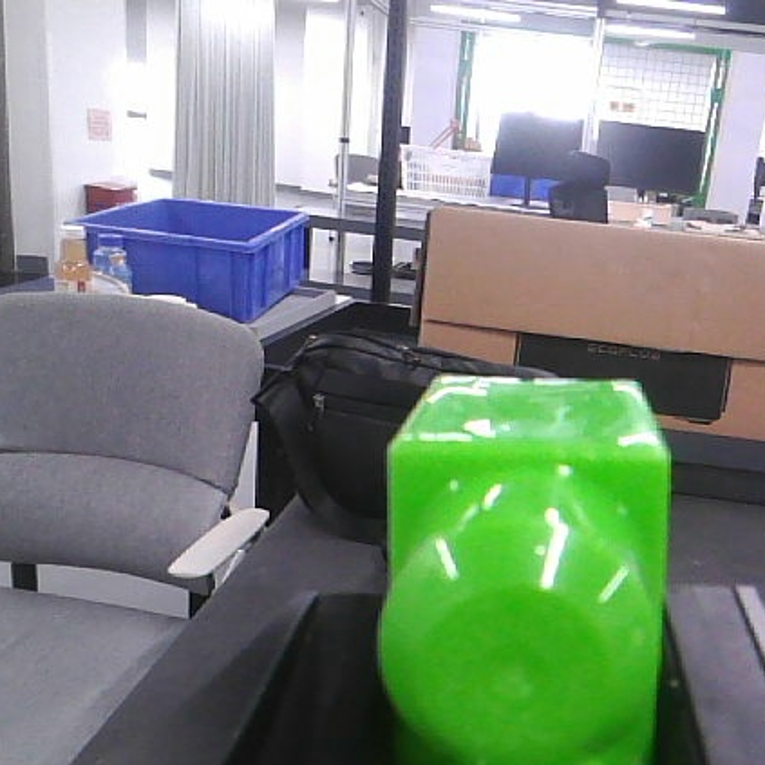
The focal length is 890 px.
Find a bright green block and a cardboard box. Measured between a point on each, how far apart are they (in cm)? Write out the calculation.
Bright green block: at (527, 487), depth: about 8.8 cm
Cardboard box: at (724, 324), depth: about 96.3 cm
Gap in the image plane: about 24.5 cm
Depth gap = 96.3 - 8.8 = 87.5 cm
Distance = sqrt(gap in the image plane^2 + depth gap^2) = sqrt(24.5^2 + 87.5^2) = 90.9 cm
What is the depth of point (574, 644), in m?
0.081
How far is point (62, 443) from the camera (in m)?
1.253
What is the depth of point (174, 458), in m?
1.233
